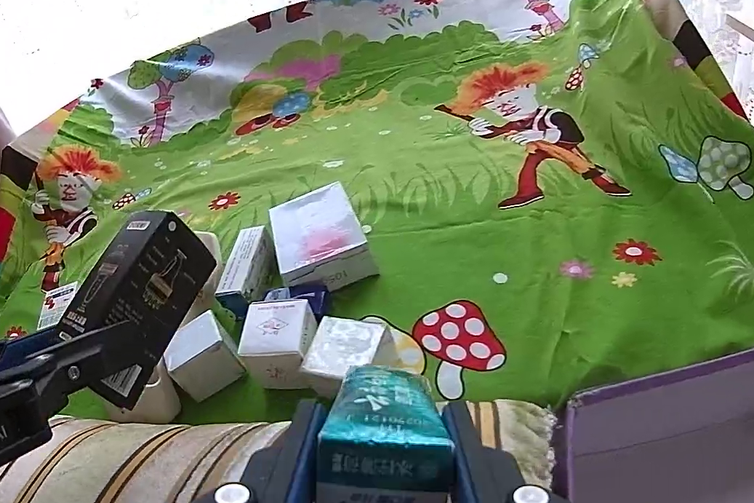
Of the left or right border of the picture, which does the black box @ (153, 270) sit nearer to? left
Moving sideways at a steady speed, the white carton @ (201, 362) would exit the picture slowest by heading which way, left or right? right
